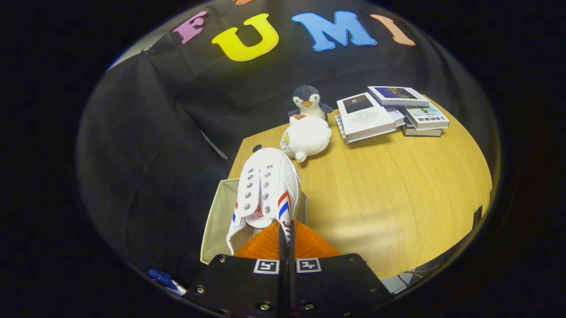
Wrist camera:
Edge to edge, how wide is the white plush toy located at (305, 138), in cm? 15.4
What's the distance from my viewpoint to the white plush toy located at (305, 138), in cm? 46.0
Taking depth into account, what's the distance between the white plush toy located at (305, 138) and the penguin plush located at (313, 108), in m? 0.160
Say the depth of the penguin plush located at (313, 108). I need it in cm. 51.1
